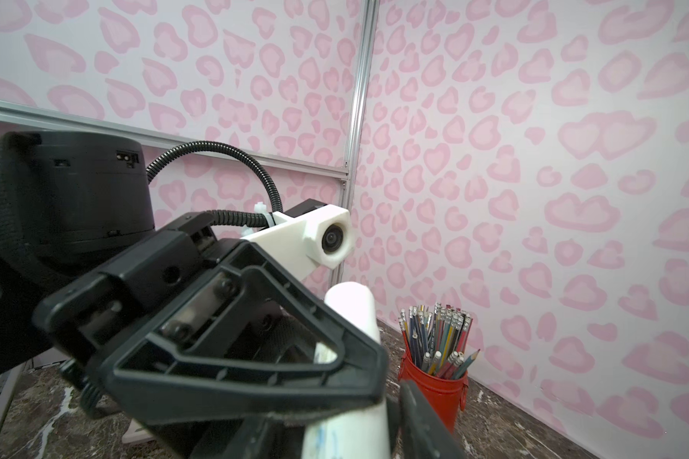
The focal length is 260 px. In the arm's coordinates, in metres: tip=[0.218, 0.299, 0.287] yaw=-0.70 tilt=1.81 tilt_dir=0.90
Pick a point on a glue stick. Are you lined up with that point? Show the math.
Glue stick: at (351, 306)
Spot straight below the gripper: (338, 377)
Offset right in the picture: about 0.004 m
Offset up in the picture: about 0.015 m
Picture right, in the arm's axes = (cos(yaw), sin(yaw)) = (cos(-0.70), sin(-0.70)) = (0.765, -0.644)
Picture up, in the arm's axes = (-sin(yaw), cos(yaw)) = (0.644, 0.765)
Move = offset right * picture right + offset up * picture up = 0.004 * (0.765, -0.644) + 0.015 * (0.644, 0.765) = (0.013, 0.009) m
Target = tip + move = (0.218, 0.299) + (0.013, 0.009) = (0.231, 0.308) m
Distance to move = sqrt(0.013^2 + 0.009^2) = 0.016 m
Lined up (within 0.02 m)? 0.016 < 0.02, so yes
